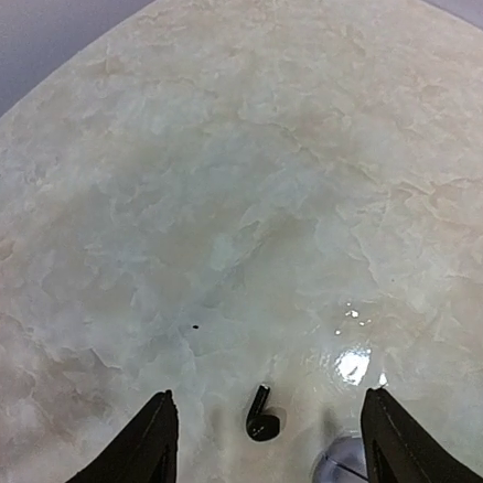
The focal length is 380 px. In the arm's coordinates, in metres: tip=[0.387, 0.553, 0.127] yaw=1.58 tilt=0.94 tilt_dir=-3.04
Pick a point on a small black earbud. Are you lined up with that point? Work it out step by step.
Small black earbud: at (261, 425)
Spot straight below the gripper: (295, 407)
Error right in the image: about -0.019 m
Error up in the image: about -0.010 m
Image right, in the arm's axes = (cos(yaw), sin(yaw)) = (cos(1.58), sin(1.58)) = (-0.009, 1.000)
Image up, in the arm's axes = (-sin(yaw), cos(yaw)) = (-1.000, -0.009)
Move = error right * image right + error up * image up = -0.019 * (-0.009, 1.000) + (-0.010) * (-1.000, -0.009) = (0.010, -0.019) m
New position = tip + move = (0.387, 0.553) + (0.010, -0.019) = (0.397, 0.534) m
Distance to move = sqrt(0.010^2 + (-0.019)^2) = 0.021 m
Lined up (within 0.02 m)? 0.021 >= 0.02, so no
